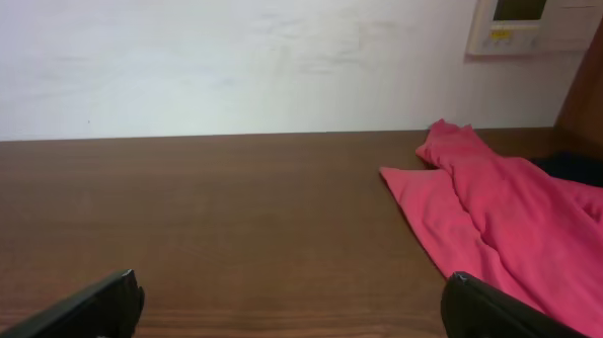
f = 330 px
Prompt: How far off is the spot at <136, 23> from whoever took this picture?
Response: 51 cm.

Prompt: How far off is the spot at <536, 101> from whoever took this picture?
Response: 62 cm.

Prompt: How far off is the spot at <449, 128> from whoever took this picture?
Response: 62 cm.

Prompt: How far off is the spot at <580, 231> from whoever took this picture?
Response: 34 cm.

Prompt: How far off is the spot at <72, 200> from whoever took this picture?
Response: 43 cm.

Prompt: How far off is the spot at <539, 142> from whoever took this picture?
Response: 59 cm.

